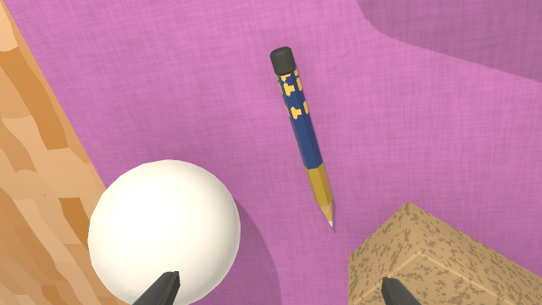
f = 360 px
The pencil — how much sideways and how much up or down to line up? 0.9 cm right, 3.4 cm up
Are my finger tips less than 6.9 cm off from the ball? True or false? true
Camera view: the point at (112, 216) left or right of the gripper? left
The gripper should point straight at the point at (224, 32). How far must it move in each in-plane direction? 2.4 cm left, 7.2 cm up
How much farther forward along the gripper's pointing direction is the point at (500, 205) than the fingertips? 5.8 cm
